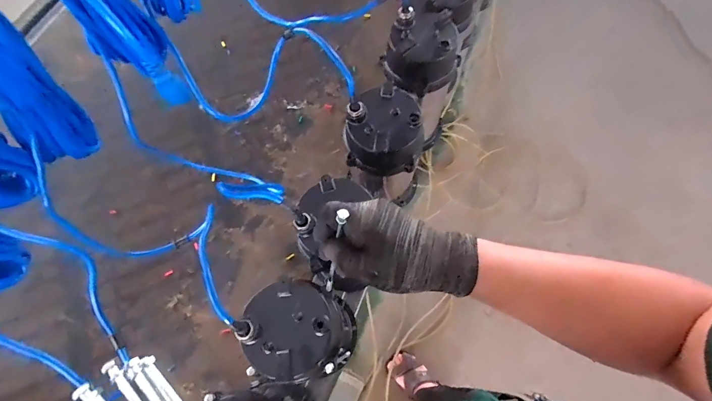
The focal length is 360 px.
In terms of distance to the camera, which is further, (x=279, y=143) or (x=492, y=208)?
(x=492, y=208)

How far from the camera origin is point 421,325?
1.387 m

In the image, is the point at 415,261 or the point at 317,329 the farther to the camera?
the point at 317,329

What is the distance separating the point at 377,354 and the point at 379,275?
1.083 m

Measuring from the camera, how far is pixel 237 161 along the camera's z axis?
2.548 ft

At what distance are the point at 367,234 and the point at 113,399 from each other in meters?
0.221

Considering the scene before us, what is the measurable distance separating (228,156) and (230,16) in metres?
0.350

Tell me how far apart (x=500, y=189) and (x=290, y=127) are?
1.174 meters

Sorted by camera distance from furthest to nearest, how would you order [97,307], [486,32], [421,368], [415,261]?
1. [486,32]
2. [421,368]
3. [97,307]
4. [415,261]

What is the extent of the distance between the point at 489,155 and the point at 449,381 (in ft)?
3.155

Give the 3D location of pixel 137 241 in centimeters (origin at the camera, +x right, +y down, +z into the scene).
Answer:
(-46.5, 8.8, 76.5)

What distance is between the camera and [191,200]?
73.7 centimetres

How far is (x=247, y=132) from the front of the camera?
0.802 meters

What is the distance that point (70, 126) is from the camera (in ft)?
1.357

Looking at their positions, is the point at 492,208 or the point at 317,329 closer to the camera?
the point at 317,329

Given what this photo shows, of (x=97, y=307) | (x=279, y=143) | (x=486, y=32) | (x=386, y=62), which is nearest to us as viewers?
(x=97, y=307)

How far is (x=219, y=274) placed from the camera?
68.8cm

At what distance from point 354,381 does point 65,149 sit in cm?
112.1

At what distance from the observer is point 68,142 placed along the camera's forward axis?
1.377ft

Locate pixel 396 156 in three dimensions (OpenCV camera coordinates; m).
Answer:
(0.058, -0.062, 0.513)

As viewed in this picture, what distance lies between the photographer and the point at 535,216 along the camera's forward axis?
1.601 m

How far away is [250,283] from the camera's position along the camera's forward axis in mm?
679

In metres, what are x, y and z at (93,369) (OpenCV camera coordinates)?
(-0.485, 0.313, 0.663)
